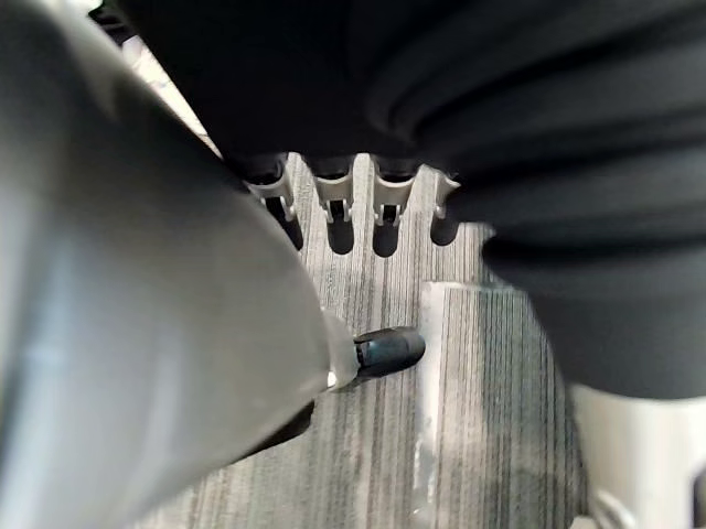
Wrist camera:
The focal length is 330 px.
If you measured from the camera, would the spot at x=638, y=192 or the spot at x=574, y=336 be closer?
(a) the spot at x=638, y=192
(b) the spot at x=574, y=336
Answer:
a
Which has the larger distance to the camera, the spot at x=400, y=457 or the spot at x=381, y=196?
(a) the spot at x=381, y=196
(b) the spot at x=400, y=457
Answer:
b
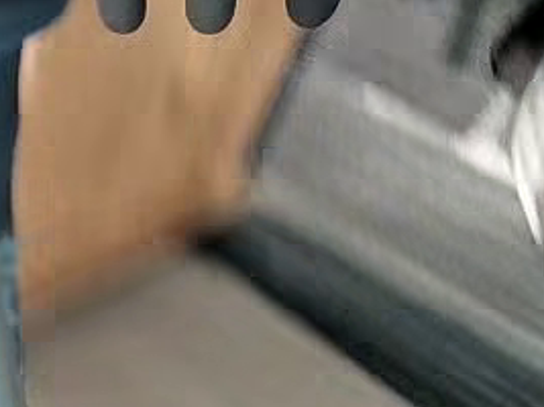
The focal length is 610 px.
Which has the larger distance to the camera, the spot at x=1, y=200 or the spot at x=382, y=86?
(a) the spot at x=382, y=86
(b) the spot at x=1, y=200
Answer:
a
